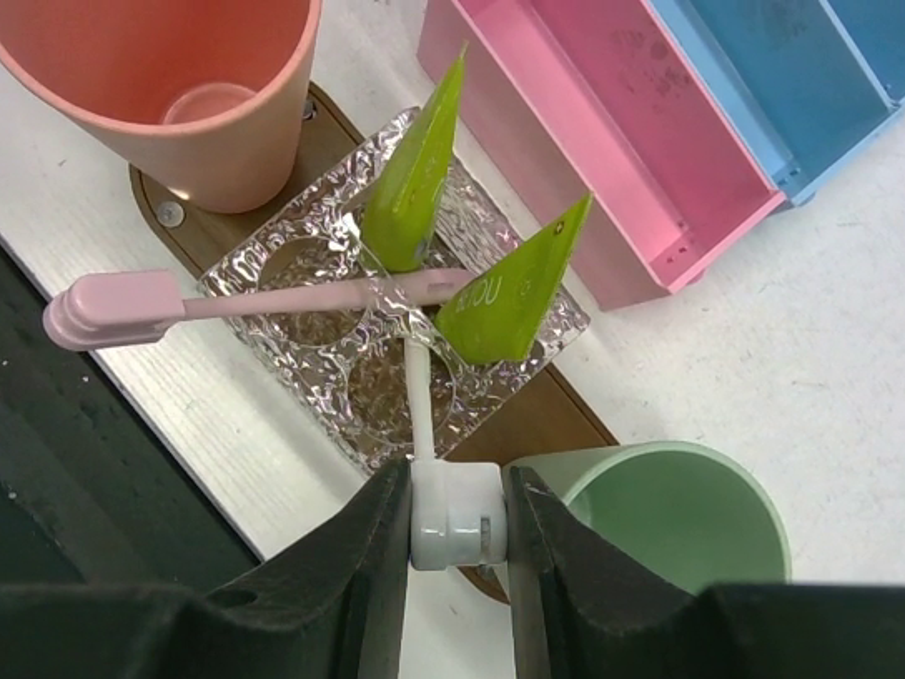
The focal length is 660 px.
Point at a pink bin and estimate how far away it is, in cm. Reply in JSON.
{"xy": [583, 99], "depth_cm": 35.0}
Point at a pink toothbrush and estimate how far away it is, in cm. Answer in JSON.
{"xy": [117, 308], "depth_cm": 17.4}
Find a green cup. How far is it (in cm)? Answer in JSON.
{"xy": [671, 503], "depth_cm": 25.2}
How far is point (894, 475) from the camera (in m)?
0.394
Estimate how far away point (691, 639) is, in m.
0.039
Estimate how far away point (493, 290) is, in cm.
19.8
